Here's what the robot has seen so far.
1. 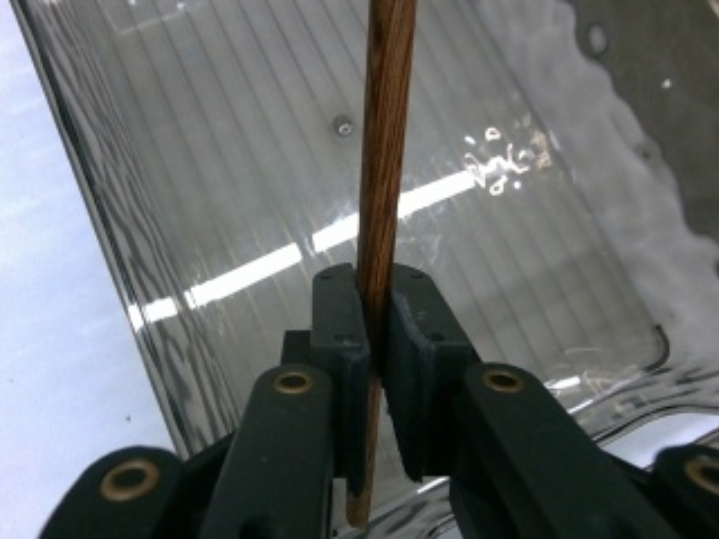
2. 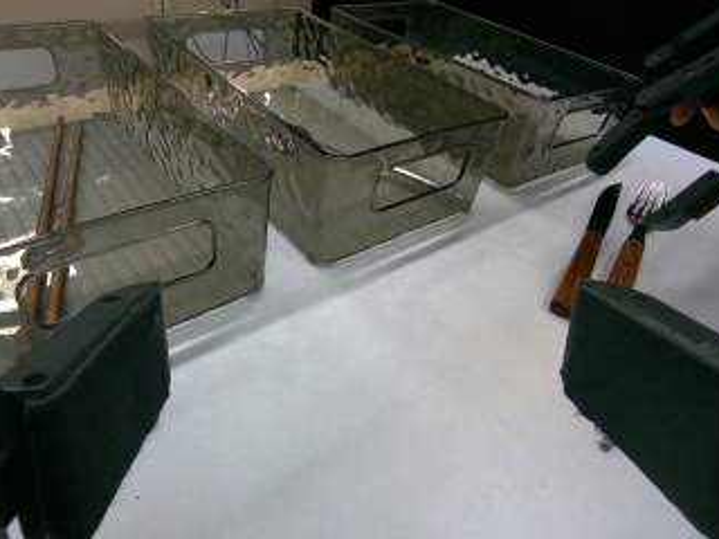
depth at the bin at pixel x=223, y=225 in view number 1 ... 0.17 m
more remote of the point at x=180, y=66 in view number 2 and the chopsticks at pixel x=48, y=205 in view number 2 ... the point at x=180, y=66 in view number 2
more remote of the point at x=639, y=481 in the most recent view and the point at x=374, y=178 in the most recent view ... the point at x=374, y=178 in the most recent view
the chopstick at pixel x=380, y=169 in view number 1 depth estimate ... 0.08 m
